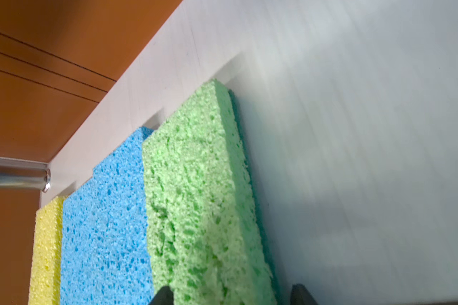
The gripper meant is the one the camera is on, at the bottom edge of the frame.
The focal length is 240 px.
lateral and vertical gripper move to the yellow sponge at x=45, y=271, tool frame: left: 0.186 metres, down: 0.116 metres
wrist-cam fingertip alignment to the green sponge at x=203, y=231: left: 0.012 metres, up: 0.012 metres
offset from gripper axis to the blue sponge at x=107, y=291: left: 0.082 metres, down: 0.059 metres
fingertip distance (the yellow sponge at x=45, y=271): 0.245 metres
